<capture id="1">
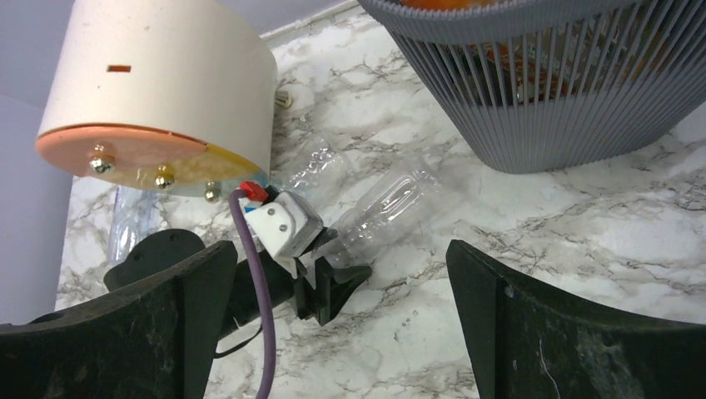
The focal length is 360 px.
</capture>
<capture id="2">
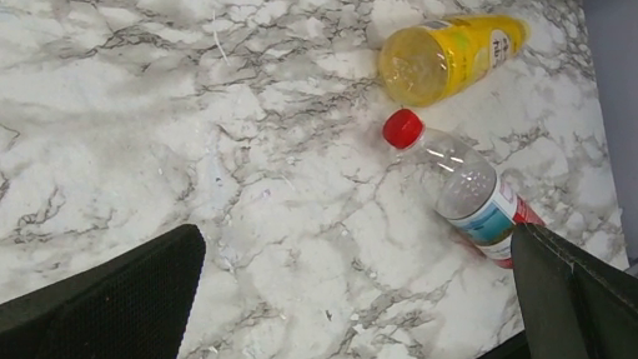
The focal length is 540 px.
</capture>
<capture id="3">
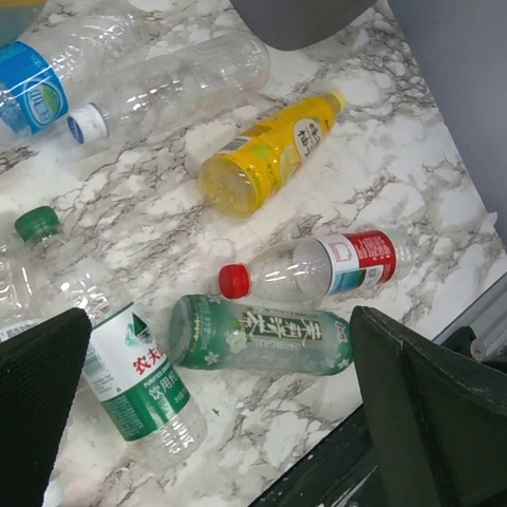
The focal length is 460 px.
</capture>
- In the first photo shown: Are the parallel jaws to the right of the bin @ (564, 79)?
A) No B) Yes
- A
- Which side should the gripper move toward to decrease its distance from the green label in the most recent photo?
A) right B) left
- B
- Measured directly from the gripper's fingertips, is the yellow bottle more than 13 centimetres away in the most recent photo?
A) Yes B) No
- A
